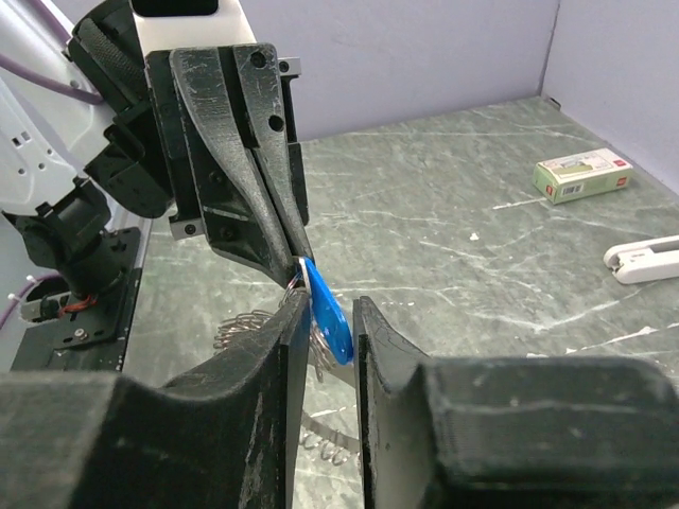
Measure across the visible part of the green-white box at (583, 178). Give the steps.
Real size ≈ 6.2 cm
Edge pixels: (578, 153), (587, 196)
Size in the image = sqrt((587 - 578)^2 + (196 - 153)^2) = 44 px
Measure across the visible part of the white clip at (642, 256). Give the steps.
Real size ≈ 4.4 cm
Edge pixels: (640, 242), (646, 281)
Size in the image = sqrt((646 - 640)^2 + (281 - 242)^2) = 39 px
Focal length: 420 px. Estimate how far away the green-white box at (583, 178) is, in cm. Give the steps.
Depth = focal length * real size / size in the image = 420 * 6.2 / 44 = 59.2 cm
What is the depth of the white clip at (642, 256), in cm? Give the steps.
Depth = focal length * real size / size in the image = 420 * 4.4 / 39 = 47.4 cm
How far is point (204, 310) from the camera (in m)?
0.496
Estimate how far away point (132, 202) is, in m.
0.329
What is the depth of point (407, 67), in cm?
72.7
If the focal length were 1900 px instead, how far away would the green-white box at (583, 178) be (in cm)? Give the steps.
Depth = focal length * real size / size in the image = 1900 * 6.2 / 44 = 267.7 cm
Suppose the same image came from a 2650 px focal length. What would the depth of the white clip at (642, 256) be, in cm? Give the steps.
Depth = focal length * real size / size in the image = 2650 * 4.4 / 39 = 299.0 cm
